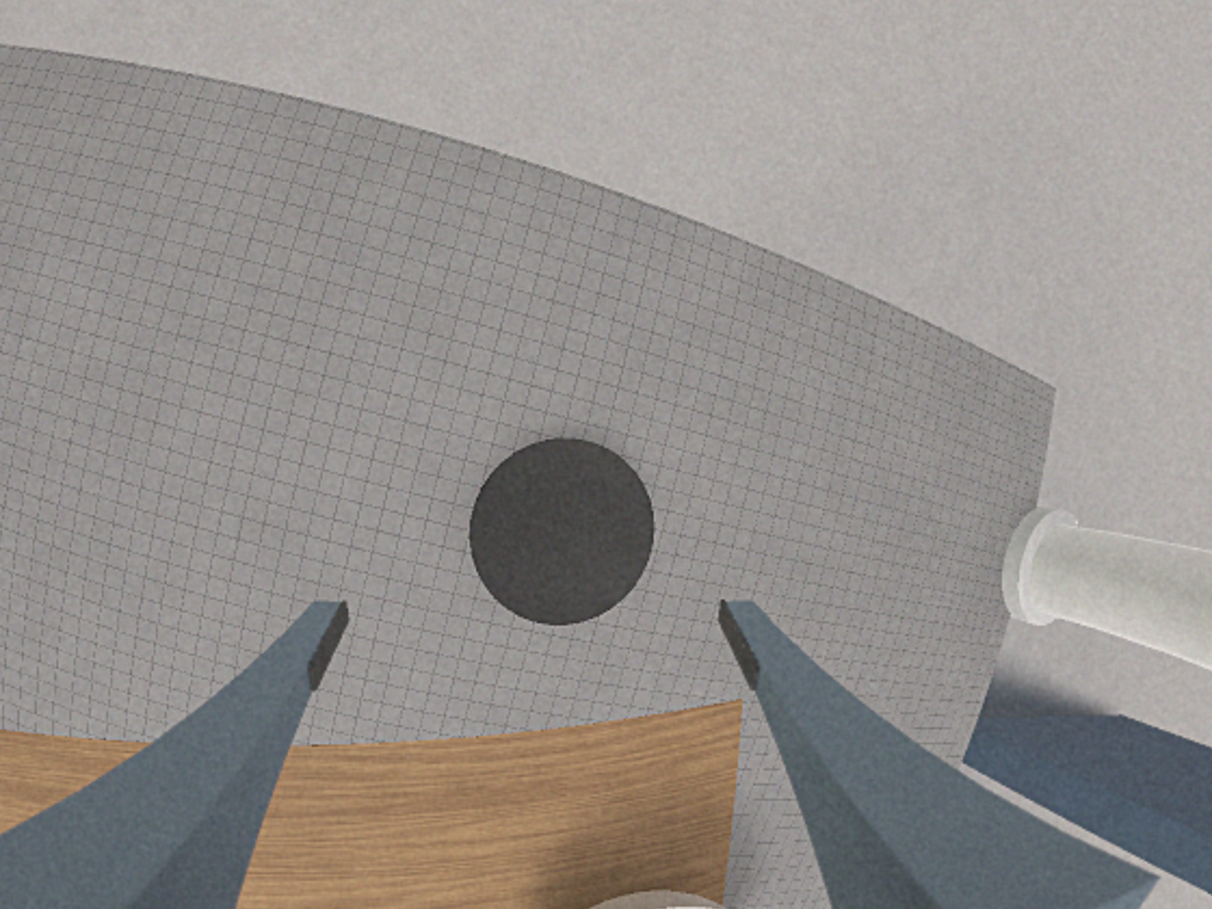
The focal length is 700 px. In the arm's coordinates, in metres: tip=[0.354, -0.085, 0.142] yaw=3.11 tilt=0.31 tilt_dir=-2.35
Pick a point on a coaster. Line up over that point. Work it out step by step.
Coaster: pixel (561, 531)
Spot straight below the gripper: (449, 501)
Offset right in the picture ≈ 0.057 m
Offset up in the picture ≈ -0.017 m
Picture right, in the arm's axes = (cos(yaw), sin(yaw)) = (cos(3.11), sin(3.11)) = (-1.000, 0.032)
Picture up, in the arm's axes = (-sin(yaw), cos(yaw)) = (-0.032, -1.000)
Move = offset right × picture right + offset up × picture up = 0.057 × (-1.000, 0.032) + (-0.017) × (-0.032, -1.000) = (-0.056, 0.019) m
New position = tip + move = (0.354, -0.085) + (-0.056, 0.019) = (0.298, -0.066) m
Distance to move = √((-0.056)² + 0.019²) = 0.059 m
Lined up to begin with (within 0.02 m)? 0.059 ≥ 0.02, so no
